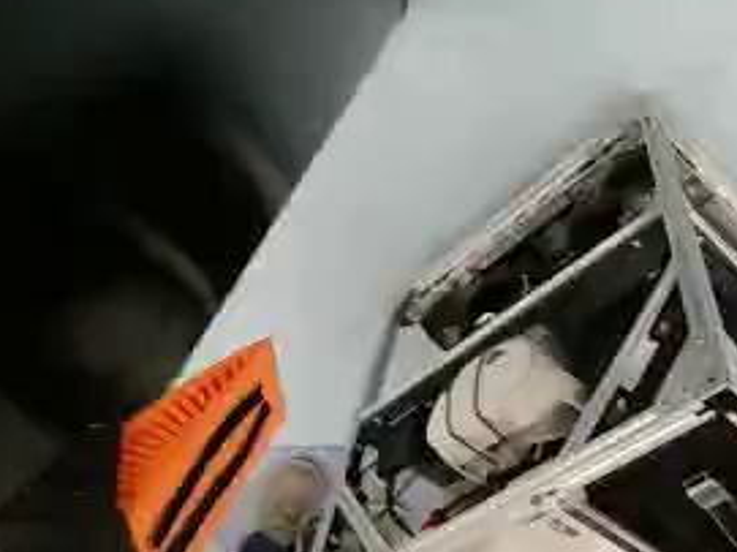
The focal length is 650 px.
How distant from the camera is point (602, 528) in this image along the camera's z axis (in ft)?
1.810

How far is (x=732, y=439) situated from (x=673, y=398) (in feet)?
0.285

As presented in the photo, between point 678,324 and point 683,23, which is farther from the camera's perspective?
point 683,23

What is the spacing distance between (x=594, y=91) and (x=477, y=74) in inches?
6.53

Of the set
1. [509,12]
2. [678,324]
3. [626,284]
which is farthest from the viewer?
[509,12]

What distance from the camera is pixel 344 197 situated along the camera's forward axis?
1.068 m

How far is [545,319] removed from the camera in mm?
732

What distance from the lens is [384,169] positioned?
1.016 metres

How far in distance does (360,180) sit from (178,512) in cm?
90.9

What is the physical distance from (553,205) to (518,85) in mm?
181

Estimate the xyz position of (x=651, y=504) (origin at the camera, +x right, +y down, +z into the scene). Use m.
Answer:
(0.247, 0.204, 0.553)

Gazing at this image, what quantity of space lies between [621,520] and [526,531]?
0.088 meters

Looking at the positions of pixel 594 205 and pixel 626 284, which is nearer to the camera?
pixel 626 284

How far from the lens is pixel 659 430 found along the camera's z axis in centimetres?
45.9

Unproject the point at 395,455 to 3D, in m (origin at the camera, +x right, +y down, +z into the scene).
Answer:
(0.038, 0.215, 0.826)

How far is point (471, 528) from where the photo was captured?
0.584 m

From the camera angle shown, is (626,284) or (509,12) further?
(509,12)

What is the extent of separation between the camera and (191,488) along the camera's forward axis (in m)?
0.158

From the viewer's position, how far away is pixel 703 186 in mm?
813

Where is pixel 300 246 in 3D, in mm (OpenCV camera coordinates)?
(-106, -53, 1156)

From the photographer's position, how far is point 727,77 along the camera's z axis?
781 mm

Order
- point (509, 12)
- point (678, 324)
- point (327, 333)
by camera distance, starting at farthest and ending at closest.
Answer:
point (327, 333), point (509, 12), point (678, 324)

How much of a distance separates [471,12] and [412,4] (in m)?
0.080
